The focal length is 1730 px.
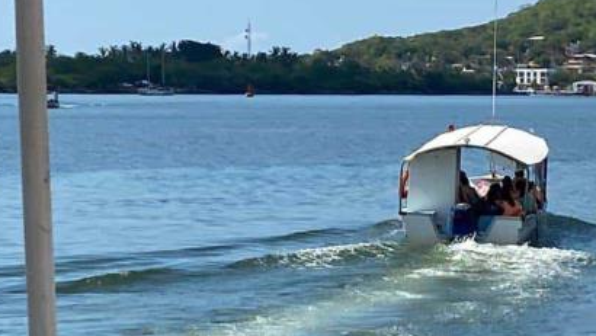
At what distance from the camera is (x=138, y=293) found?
2893 centimetres

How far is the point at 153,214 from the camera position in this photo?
50.4 metres

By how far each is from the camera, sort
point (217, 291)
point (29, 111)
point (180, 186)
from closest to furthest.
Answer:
point (29, 111), point (217, 291), point (180, 186)

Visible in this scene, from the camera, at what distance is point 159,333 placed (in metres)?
23.6

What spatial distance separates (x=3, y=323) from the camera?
25.1 meters

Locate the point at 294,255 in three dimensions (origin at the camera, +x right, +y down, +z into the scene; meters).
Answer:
(-0.07, 1.73, 34.31)

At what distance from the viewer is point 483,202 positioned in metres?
35.4

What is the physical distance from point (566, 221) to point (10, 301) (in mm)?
20204

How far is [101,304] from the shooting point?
2736 cm

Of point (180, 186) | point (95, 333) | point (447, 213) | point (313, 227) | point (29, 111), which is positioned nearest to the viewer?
point (29, 111)

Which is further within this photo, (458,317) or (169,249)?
(169,249)

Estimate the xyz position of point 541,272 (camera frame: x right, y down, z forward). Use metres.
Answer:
(4.44, 1.91, 31.37)

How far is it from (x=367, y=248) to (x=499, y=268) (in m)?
4.33

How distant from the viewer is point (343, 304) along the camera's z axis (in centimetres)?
2685

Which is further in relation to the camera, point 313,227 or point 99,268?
point 313,227

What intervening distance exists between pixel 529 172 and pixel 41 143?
3444cm

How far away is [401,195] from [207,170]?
1563 inches

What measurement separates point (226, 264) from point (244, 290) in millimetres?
4525

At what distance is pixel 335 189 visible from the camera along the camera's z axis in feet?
208

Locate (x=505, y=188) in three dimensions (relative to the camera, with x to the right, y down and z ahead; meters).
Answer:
(4.31, 0.42, 35.87)

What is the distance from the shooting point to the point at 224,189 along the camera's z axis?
62049mm

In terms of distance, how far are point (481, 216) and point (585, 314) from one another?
881 centimetres

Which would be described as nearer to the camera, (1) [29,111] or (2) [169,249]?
(1) [29,111]
